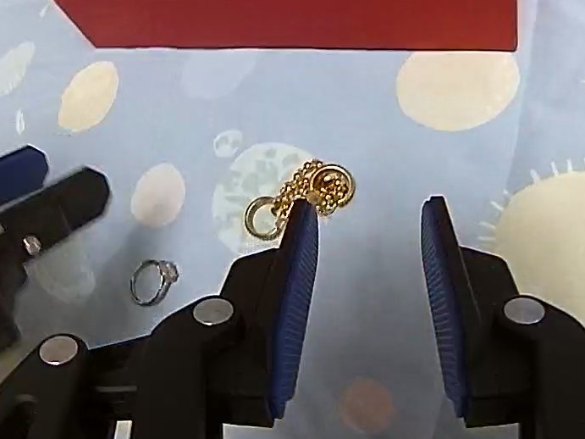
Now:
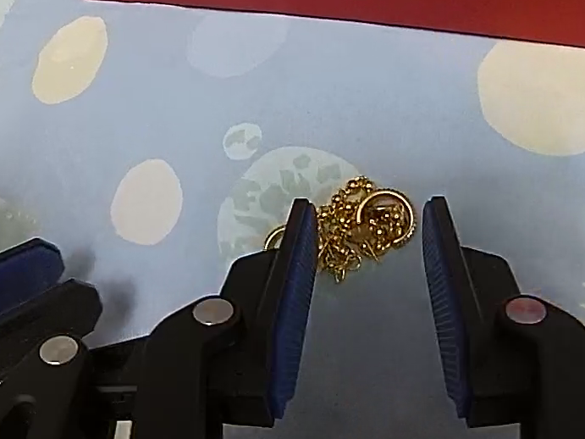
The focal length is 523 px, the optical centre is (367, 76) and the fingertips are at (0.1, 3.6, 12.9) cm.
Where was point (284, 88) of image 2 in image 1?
[255, 102]
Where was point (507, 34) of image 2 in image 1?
[421, 46]
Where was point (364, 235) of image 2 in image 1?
[317, 200]
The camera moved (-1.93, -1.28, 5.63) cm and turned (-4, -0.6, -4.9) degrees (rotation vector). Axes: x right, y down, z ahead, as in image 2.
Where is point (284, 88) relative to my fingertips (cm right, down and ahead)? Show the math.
Match in image 1: (255, 102)
Lens distortion: small
Corrected for the turn = (255, 102) rotated by (4, 0.6, 4.9) degrees = (261, 56)
Shift in y = 56 - 88 = -32 px
Pixels from centre = 56 - 76 = -20 px
Depth = (focal length × move down - pixels from centre × move ahead) / shift = (523 × (-1.28) - (-20) × 5.63) / (-32) = (-669.44 - (-112.6)) / (-32) = -556.84 / (-32) = 17.4 cm
Right of the camera = (x - centre x) × depth / focal length = (284 - 367) × 17.4 / 523 = -2.8 cm
Down from the camera = (y - centre y) × depth / focal length = (88 - 76) × 17.4 / 523 = 0.4 cm
From the fingertips = (right, down, depth) - fingertips = (-2.8, 0.4, 17.4) - (0.1, 3.6, 12.9) = (-2.9, -3.2, 4.5) cm
Between the fingers? no
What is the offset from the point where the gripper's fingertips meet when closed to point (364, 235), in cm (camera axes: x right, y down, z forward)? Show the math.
Match in image 1: (317, 200)
Lens distortion: small
Corrected for the turn = (317, 200) rotated by (4, 0.6, 4.9) degrees = (314, 158)
Shift in y = 158 - 235 = -77 px
Pixels from centre = 158 - 76 = 82 px
Depth = (focal length × move down - pixels from centre × move ahead) / shift = (523 × (-1.28) - 82 × 5.63) / (-77) = (-669.44 - 461.66) / (-77) = -1131.1 / (-77) = 14.7 cm
Right of the camera = (x - centre x) × depth / focal length = (364 - 367) × 14.7 / 523 = -0.1 cm
Down from the camera = (y - centre y) × depth / focal length = (235 - 76) × 14.7 / 523 = 4.5 cm
From the fingertips = (right, down, depth) - fingertips = (-0.1, 4.5, 14.7) - (0.1, 3.6, 12.9) = (-0.2, 0.9, 1.8) cm
Between the fingers? maybe
